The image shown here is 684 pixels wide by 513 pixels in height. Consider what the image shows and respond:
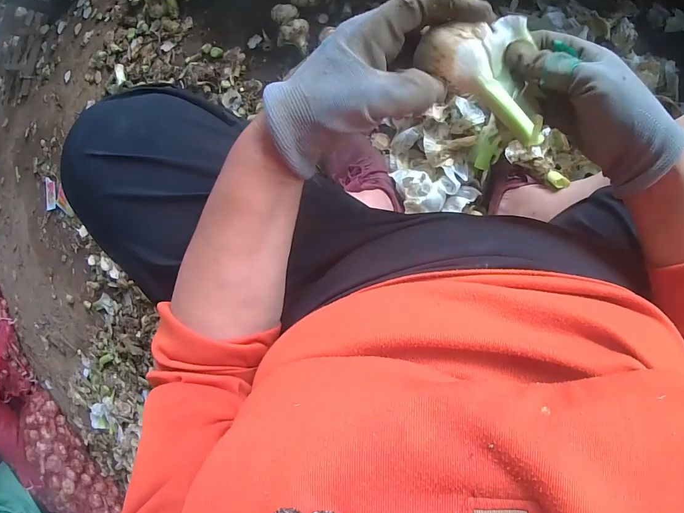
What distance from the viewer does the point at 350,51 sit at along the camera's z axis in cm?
19.8

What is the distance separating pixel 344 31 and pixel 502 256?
16.8 cm

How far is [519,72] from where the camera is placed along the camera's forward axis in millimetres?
208

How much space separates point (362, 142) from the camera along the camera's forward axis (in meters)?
0.56

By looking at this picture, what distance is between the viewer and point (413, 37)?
21.7 centimetres

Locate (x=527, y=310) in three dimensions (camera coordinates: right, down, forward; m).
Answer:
(0.091, 0.026, 0.171)

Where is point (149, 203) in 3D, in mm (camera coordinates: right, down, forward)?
(-148, -41, 261)

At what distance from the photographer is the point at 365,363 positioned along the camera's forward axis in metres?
0.17

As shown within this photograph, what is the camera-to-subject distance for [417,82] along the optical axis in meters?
0.20

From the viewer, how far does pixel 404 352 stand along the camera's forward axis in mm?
172

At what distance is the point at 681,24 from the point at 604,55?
1.883ft

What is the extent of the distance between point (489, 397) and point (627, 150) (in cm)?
18.0

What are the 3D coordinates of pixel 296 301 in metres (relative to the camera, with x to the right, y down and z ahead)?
(-0.035, 0.034, 0.291)

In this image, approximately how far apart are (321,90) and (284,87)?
25mm

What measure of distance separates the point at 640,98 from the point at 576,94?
0.04 metres

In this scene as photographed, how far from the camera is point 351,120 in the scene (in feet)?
0.68

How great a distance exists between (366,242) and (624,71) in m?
0.21

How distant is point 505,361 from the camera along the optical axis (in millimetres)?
152
